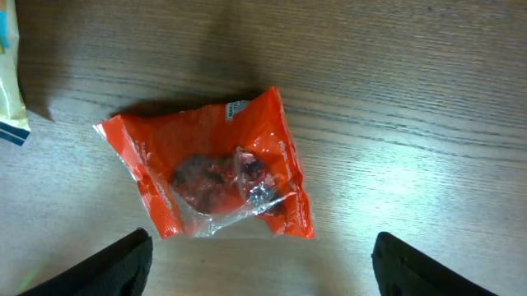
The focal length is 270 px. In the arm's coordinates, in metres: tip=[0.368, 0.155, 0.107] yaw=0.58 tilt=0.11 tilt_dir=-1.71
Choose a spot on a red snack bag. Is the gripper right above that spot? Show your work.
Red snack bag: pixel (209, 156)
Where the gripper would land: (268, 160)
Gap right in the picture ≈ -0.038 m
Gap up in the picture ≈ -0.011 m
Picture right, in the arm's axes = (cos(yaw), sin(yaw)) = (cos(0.58), sin(0.58)) = (0.836, 0.548)
Picture up, in the arm's axes = (-sin(yaw), cos(yaw)) = (-0.548, 0.836)
Move = gap right × picture right + gap up × picture up = -0.038 × (0.836, 0.548) + (-0.011) × (-0.548, 0.836) = (-0.026, -0.030) m
New position = tip + move = (0.368, 0.155) + (-0.026, -0.030) = (0.342, 0.125) m
Distance to move = √((-0.026)² + (-0.030)²) = 0.040 m
Lined up (within 0.02 m)? 0.040 ≥ 0.02, so no
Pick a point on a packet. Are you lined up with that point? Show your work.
Packet: pixel (13, 117)
Where the gripper would land: (268, 160)
Gap right in the picture ≈ -0.187 m
Gap up in the picture ≈ 0.001 m
Picture right, in the arm's axes = (cos(yaw), sin(yaw)) = (cos(0.58), sin(0.58)) = (0.836, 0.548)
Picture up, in the arm's axes = (-sin(yaw), cos(yaw)) = (-0.548, 0.836)
Move = gap right × picture right + gap up × picture up = -0.187 × (0.836, 0.548) + 0.001 × (-0.548, 0.836) = (-0.157, -0.102) m
New position = tip + move = (0.368, 0.155) + (-0.157, -0.102) = (0.211, 0.053) m
Distance to move = √((-0.157)² + (-0.102)²) = 0.187 m
Lined up (within 0.02 m)? 0.187 ≥ 0.02, so no
